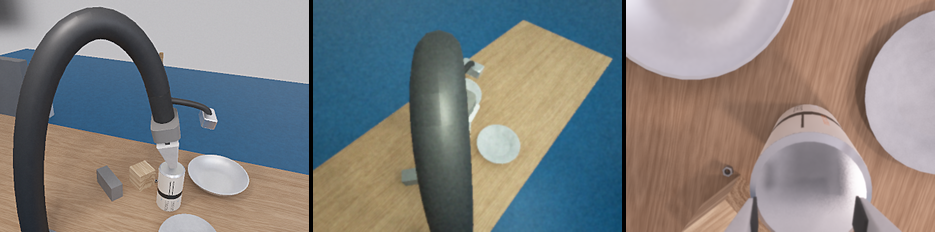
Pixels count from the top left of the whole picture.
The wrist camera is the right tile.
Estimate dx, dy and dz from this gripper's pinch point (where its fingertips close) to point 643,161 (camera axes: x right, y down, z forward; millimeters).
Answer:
(-156, 5, 158)

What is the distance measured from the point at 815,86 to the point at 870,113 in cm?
5.6

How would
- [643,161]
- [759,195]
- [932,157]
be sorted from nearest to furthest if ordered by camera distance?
[759,195] → [932,157] → [643,161]

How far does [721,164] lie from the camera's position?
27.1cm

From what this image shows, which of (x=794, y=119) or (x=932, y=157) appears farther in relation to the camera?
(x=932, y=157)

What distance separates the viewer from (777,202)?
0.141 m

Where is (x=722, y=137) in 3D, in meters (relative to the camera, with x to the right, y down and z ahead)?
(-0.059, 0.022, 0.266)

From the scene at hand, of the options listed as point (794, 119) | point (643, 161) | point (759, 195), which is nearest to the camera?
point (759, 195)

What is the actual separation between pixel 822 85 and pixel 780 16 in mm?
74

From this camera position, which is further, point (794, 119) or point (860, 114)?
point (860, 114)

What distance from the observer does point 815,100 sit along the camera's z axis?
9.92 inches

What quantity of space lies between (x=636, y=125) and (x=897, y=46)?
0.857ft

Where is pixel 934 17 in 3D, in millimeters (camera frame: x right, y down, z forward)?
(125, -80, 214)

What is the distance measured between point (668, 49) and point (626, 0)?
0.057 metres

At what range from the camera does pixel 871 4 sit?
0.233 metres

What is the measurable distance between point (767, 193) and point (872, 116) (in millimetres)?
133

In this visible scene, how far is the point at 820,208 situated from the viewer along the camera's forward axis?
0.140m

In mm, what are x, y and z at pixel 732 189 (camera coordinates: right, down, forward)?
(-43, 67, 238)

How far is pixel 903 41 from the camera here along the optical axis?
0.222 m

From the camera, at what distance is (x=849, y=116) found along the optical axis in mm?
252

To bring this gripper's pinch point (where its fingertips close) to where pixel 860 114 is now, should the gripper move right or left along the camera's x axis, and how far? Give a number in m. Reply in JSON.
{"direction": "right", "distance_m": 0.065}

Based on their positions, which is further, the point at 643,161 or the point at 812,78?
the point at 643,161

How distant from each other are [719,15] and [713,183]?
0.167 meters

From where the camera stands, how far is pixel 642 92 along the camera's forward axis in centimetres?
26.5

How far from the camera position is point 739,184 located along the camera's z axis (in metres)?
0.255

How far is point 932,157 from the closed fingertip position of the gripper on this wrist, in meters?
0.172
